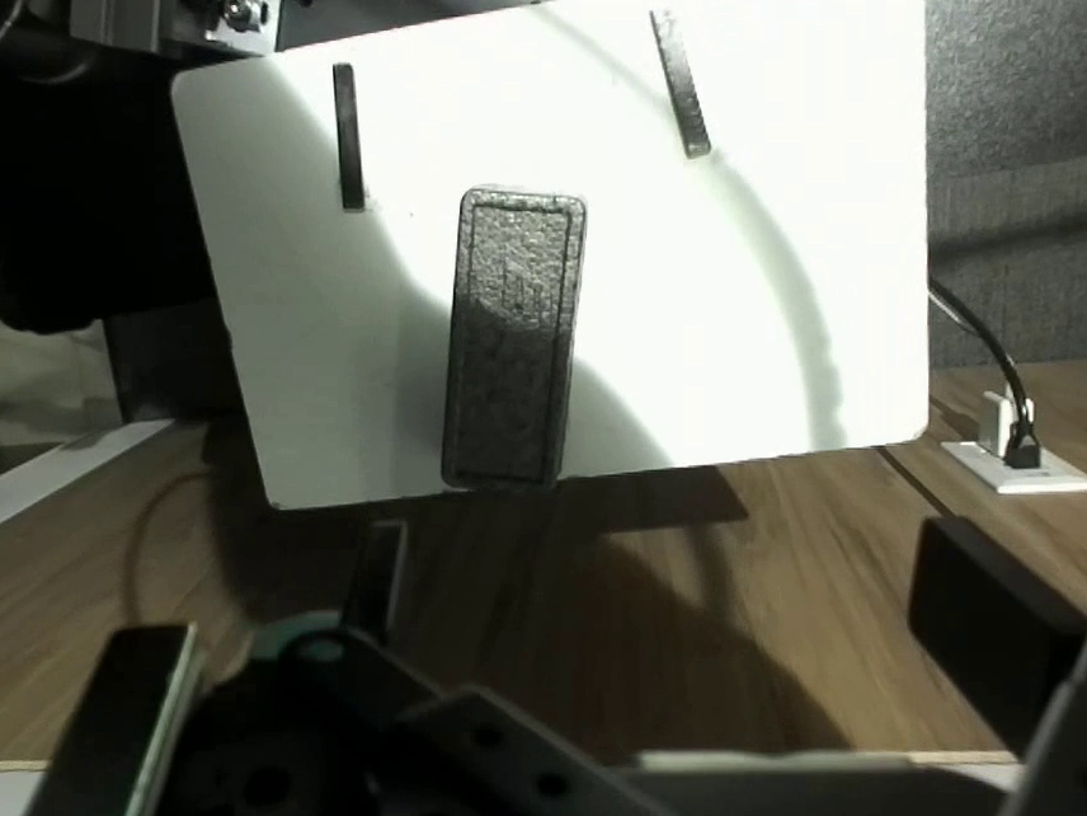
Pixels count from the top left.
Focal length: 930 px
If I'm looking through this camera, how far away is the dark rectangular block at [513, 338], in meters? Looks like 0.390 m.
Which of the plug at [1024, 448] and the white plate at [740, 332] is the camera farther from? The plug is the more distant one.
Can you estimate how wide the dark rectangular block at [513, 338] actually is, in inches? Approximately 2.0 in.
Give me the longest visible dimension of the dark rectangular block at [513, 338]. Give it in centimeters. Looks like 12.2 cm.
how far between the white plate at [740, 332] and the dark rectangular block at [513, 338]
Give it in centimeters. approx 9.5 cm
